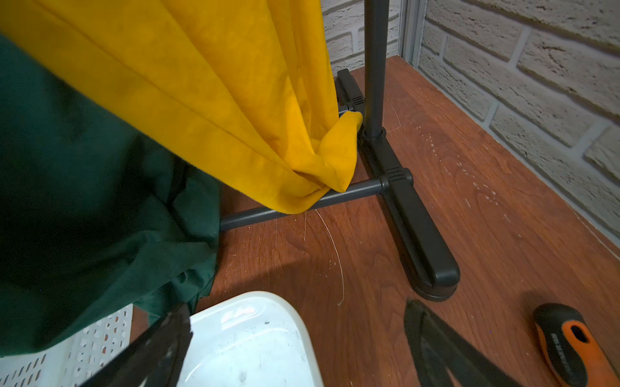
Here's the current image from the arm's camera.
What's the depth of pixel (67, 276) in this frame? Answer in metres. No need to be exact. About 0.16m
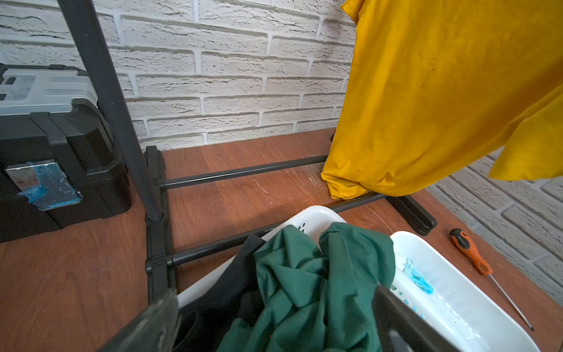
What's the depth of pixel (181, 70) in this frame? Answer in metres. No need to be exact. About 0.44m
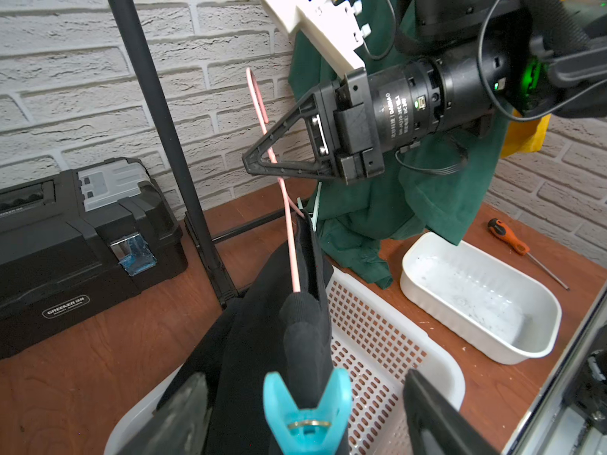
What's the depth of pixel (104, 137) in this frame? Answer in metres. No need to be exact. About 0.51m
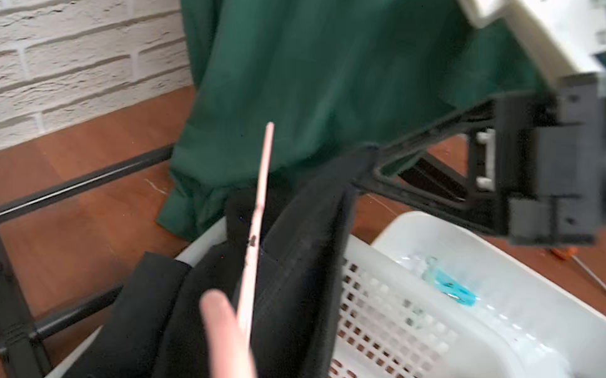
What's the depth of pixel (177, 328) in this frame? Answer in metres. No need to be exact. About 0.30m
